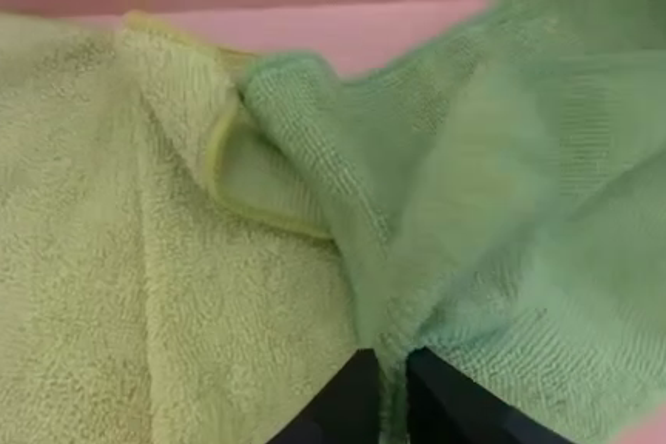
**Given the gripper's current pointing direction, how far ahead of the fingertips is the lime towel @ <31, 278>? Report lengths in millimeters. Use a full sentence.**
Depth-wise, along the approach, the lime towel @ <31, 278> lies in front of the fingers by 61 mm.

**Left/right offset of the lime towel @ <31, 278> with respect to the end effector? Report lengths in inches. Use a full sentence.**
Laterally, the lime towel @ <31, 278> lies away from the gripper tips by 4.5 in to the left.

